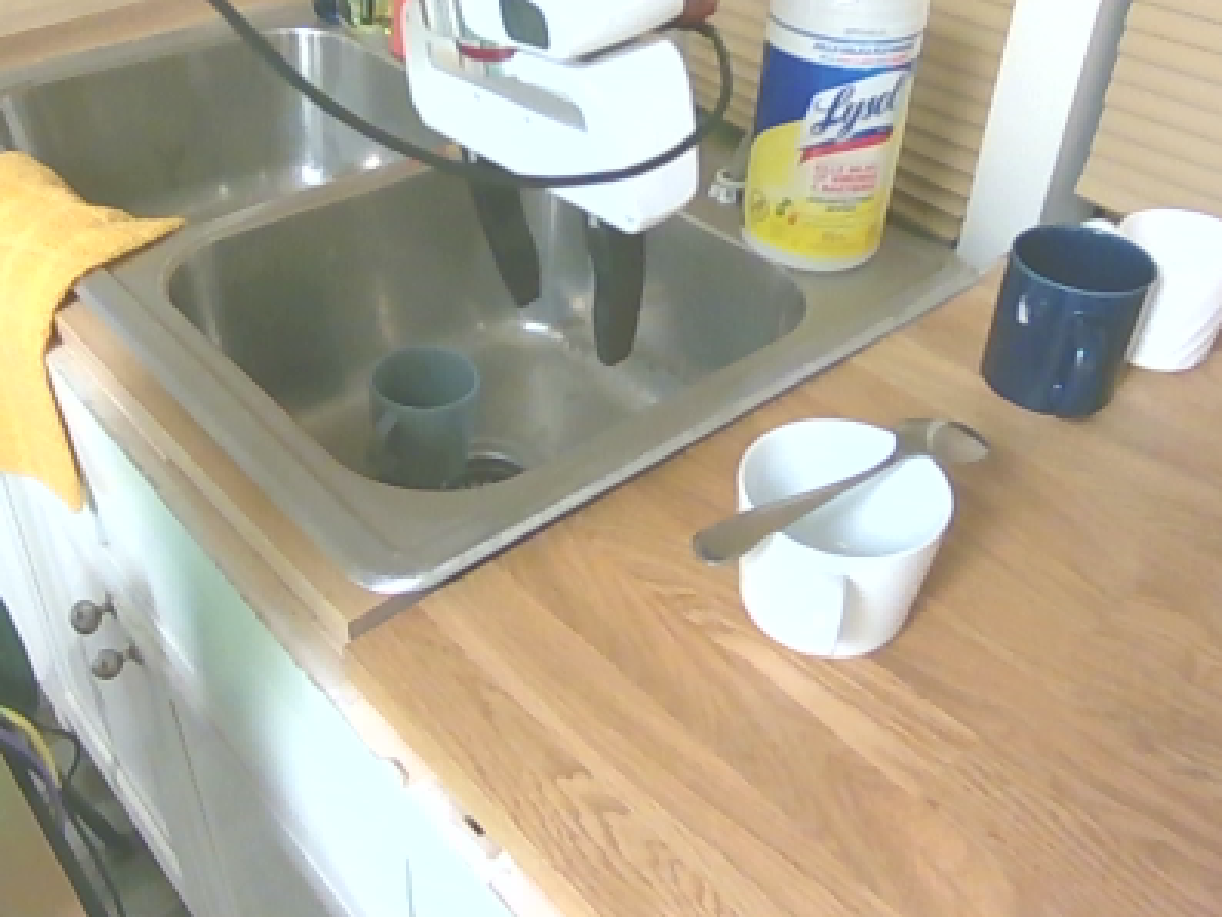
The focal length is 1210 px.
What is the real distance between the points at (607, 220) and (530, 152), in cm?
5.2
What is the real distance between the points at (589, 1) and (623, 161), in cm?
6.5
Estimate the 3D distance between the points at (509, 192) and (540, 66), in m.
0.140
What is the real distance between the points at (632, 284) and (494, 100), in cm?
11.2
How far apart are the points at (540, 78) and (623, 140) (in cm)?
6.5
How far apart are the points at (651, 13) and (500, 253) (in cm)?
20.2
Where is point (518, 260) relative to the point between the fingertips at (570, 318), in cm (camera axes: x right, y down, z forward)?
-2.8, -3.3, 1.6
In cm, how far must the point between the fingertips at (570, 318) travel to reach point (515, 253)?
4.9
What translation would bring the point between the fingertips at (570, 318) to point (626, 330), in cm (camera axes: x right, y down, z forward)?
2.6, 0.9, -4.2
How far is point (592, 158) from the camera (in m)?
0.527
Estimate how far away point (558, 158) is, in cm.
55.2
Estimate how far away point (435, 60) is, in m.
0.623
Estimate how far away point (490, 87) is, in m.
0.580
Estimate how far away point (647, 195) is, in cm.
51.4
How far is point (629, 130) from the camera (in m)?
0.499
